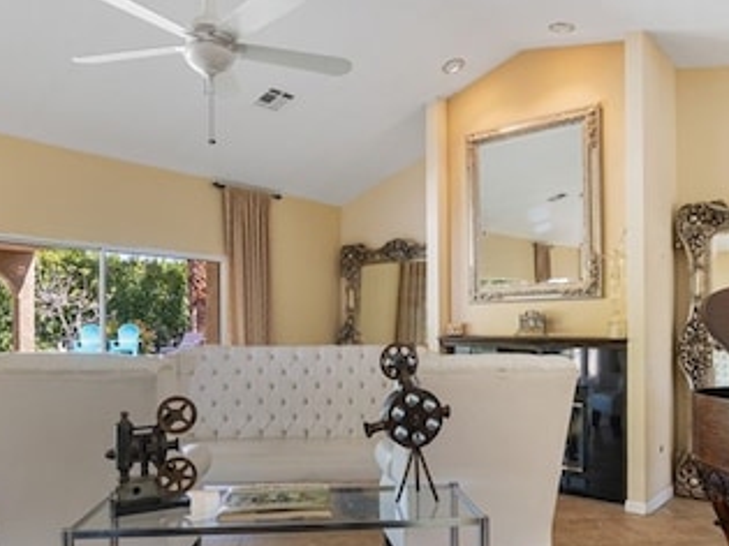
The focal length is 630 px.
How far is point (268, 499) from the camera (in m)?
2.027
